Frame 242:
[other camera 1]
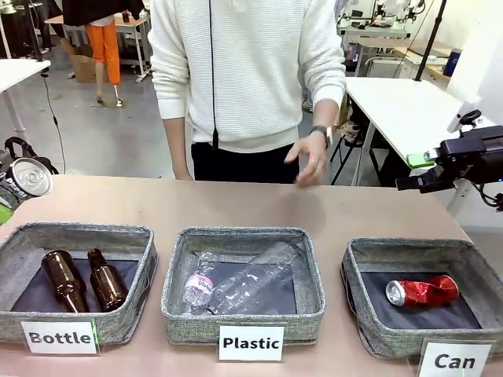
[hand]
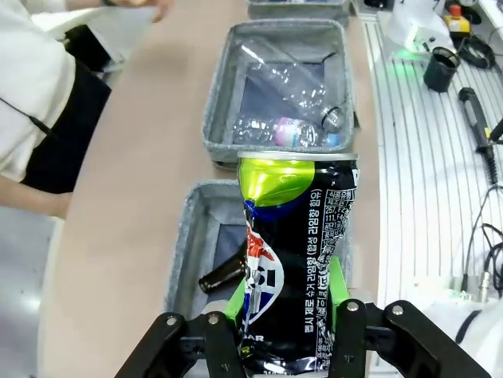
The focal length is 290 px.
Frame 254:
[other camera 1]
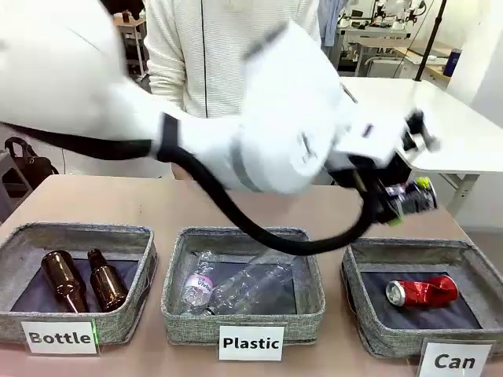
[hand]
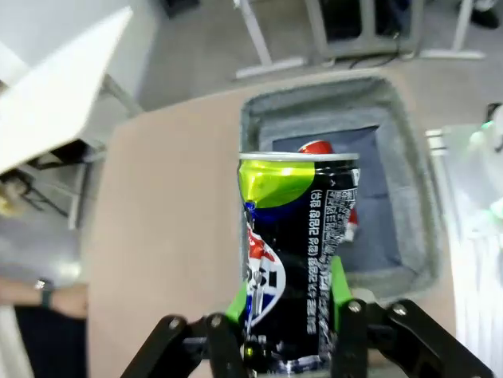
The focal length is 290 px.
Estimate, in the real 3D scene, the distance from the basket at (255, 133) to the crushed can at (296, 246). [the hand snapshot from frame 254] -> 311 mm.
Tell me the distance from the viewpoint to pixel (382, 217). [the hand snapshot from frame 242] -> 556 mm.
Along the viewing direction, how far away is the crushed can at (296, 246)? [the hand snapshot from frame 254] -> 102 mm.
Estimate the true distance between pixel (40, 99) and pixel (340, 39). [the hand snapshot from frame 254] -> 1464 mm.
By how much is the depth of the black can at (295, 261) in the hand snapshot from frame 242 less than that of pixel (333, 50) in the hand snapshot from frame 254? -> 1304 mm.
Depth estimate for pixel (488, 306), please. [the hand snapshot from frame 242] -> 408 mm.
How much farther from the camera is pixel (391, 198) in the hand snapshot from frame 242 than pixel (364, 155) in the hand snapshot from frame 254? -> 183 mm.
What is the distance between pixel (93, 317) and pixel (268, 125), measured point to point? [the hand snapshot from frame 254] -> 437 mm.
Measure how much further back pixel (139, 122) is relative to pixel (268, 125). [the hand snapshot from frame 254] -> 156 mm.
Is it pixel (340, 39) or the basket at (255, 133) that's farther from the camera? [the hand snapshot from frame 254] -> Pixel (340, 39).
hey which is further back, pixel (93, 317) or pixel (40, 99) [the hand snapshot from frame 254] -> Pixel (40, 99).
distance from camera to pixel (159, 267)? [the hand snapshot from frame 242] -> 438 mm.
